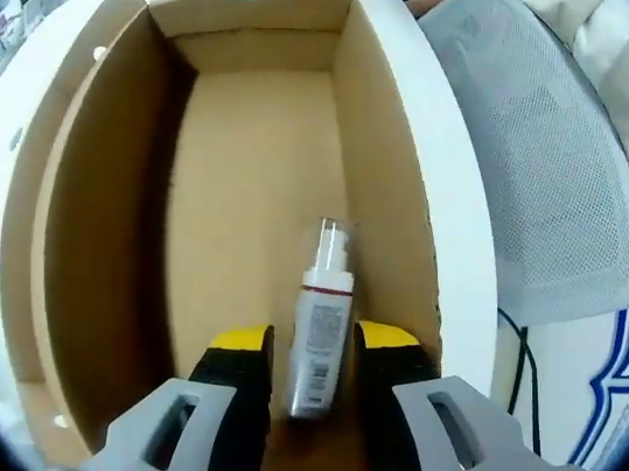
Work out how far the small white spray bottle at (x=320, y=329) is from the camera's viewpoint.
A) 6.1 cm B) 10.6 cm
B)
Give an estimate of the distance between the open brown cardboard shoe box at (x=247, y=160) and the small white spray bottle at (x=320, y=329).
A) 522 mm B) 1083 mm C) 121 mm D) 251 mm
C)
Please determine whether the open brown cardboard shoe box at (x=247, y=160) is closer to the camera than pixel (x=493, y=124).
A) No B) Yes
B)
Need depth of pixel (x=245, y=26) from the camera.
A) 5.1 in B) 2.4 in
A)
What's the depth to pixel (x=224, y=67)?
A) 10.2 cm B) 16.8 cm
B)
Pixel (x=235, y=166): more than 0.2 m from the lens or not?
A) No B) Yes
A)
